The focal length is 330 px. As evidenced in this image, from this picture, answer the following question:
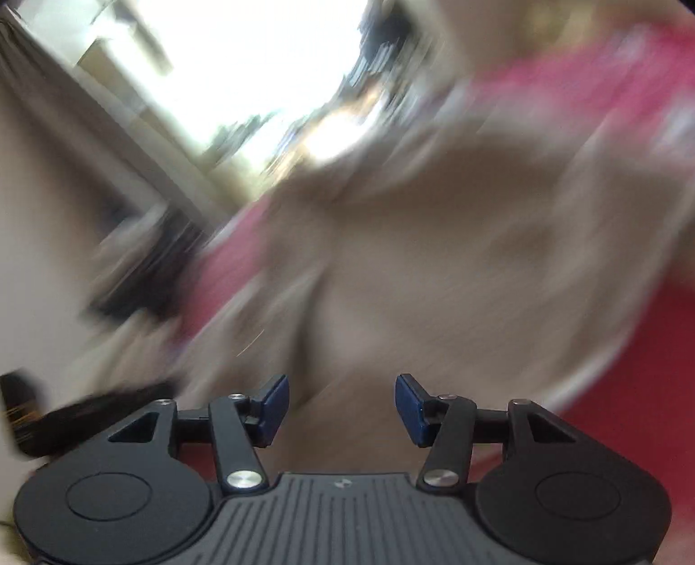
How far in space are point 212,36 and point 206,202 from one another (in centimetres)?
200.3

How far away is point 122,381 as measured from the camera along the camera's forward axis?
397mm

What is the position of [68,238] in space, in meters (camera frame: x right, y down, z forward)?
(-1.252, -0.224, 1.114)

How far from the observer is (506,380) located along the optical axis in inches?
9.37

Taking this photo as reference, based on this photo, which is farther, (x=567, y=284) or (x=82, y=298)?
(x=82, y=298)

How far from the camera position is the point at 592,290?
22.9 centimetres

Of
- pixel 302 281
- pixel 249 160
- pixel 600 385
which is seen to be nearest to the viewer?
pixel 600 385

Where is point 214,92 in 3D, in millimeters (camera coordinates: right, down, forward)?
(-1014, -1491, 2153)

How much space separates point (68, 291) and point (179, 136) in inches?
43.57

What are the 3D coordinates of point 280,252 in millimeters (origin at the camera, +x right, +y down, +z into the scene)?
(-108, -49, 539)

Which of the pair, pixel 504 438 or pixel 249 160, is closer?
pixel 504 438

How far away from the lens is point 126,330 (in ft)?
1.473

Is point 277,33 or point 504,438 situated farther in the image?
point 277,33

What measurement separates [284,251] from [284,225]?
65 millimetres

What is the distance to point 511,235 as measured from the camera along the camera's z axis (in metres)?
0.307

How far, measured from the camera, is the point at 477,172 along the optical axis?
375mm

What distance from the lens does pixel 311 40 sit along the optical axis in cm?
234.3

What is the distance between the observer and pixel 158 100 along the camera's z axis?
154.0 centimetres

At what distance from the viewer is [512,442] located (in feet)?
0.216

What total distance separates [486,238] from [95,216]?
1.691 metres

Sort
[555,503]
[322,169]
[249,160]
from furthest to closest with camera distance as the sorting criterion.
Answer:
[249,160] → [322,169] → [555,503]

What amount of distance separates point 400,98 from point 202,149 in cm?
129.0

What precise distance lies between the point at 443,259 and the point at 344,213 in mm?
211
